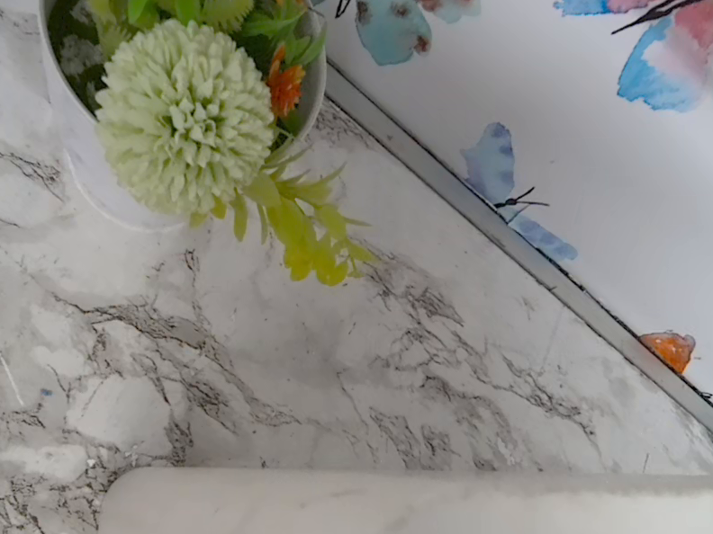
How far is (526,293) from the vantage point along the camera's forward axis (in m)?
0.489

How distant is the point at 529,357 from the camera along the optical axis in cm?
47.7

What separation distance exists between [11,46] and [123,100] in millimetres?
189

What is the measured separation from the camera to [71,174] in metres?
0.334

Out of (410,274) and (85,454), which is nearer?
(85,454)

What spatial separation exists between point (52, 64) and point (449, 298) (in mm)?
301

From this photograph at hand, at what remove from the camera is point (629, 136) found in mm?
401

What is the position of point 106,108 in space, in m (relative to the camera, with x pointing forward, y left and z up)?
(0.205, 0.086, 0.050)

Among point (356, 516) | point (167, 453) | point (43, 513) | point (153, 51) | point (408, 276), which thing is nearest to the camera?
point (356, 516)

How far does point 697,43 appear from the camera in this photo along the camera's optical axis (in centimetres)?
34.8

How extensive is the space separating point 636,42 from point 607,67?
0.066ft

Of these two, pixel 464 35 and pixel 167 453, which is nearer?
pixel 167 453

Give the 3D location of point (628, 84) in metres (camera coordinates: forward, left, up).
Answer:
(0.377, -0.156, 0.098)

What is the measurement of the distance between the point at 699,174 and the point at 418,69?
18.7 cm

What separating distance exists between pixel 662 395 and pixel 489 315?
0.195m

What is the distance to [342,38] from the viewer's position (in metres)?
0.435

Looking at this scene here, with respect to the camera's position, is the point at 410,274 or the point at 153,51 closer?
the point at 153,51

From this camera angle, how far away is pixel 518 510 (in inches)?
3.69

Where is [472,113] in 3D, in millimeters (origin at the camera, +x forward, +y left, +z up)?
(432, -77, 96)

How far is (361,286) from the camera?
41.1 centimetres

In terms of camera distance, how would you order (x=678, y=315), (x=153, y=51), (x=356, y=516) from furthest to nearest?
1. (x=678, y=315)
2. (x=153, y=51)
3. (x=356, y=516)

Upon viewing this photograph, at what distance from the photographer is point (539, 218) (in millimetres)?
483
